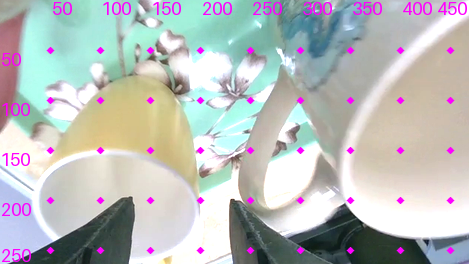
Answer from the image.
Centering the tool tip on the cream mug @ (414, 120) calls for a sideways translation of 11 cm right.
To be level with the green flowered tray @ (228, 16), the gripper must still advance 12 cm.
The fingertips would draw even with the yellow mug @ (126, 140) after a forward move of 2 cm.
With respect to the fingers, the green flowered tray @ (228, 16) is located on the right.
